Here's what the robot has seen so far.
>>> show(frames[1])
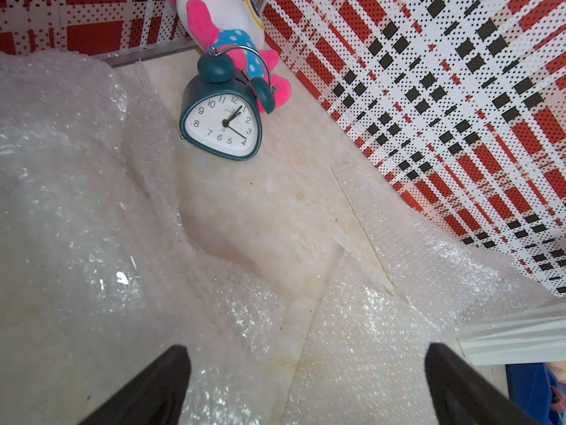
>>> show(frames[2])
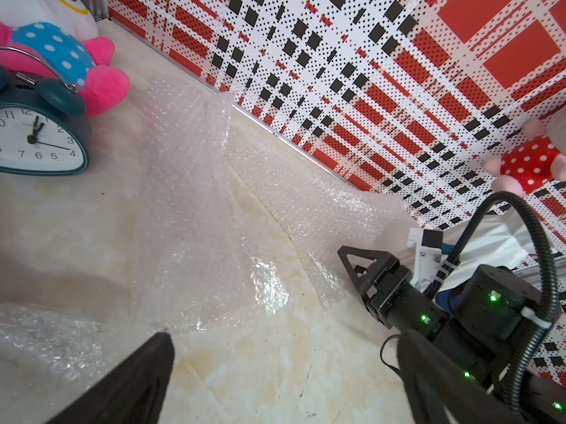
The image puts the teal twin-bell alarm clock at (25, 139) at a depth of 22.3 cm.
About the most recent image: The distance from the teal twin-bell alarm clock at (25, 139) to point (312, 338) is 37.9 cm.
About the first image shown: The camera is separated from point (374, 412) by 28.0 cm.
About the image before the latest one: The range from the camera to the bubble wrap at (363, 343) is 31.5 cm.
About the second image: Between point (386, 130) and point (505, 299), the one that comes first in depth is point (505, 299).
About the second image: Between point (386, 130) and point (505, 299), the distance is 37.4 cm.
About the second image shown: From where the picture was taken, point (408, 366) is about 8.9 cm away.
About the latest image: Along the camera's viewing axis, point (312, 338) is 32.9 cm out.
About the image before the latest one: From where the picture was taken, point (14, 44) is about 26.1 cm away.
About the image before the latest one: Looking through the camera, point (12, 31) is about 25.2 cm away.
